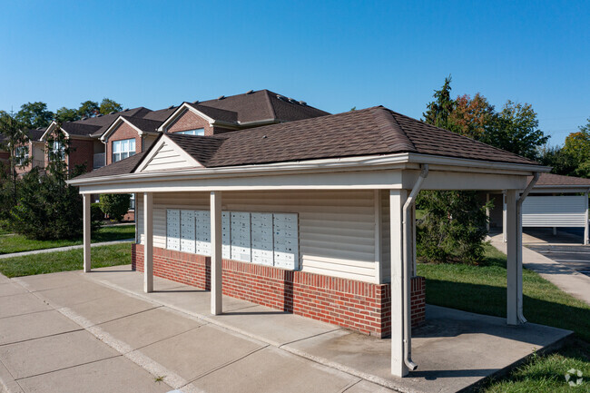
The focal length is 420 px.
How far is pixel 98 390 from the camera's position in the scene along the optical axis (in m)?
5.28

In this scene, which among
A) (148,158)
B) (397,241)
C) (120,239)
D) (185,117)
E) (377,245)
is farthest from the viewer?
(185,117)

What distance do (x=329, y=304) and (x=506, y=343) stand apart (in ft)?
9.50

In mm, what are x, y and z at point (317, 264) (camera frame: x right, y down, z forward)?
(417, 1276, 7918)

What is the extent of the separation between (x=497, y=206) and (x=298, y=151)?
2737 cm

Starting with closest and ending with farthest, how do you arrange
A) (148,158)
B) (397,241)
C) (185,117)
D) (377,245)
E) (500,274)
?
(397,241)
(377,245)
(148,158)
(500,274)
(185,117)

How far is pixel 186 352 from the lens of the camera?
643 centimetres

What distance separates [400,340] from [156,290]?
23.3 ft

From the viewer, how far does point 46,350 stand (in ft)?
22.0

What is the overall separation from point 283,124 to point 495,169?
17.0ft

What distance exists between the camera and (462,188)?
20.4 feet

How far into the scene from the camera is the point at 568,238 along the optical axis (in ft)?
81.7

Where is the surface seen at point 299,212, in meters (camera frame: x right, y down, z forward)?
(0.10, 0.32, 8.24)

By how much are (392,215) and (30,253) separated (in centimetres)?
1730

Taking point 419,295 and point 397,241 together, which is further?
point 419,295

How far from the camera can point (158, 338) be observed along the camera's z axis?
280 inches

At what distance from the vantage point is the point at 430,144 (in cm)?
629

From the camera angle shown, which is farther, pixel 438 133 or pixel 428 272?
pixel 428 272

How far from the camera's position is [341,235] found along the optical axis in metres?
7.48

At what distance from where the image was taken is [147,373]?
578 centimetres

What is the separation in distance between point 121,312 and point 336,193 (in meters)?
5.09

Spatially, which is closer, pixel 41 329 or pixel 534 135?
pixel 41 329

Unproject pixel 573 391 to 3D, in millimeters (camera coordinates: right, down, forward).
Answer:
(3276, 2298, 4973)
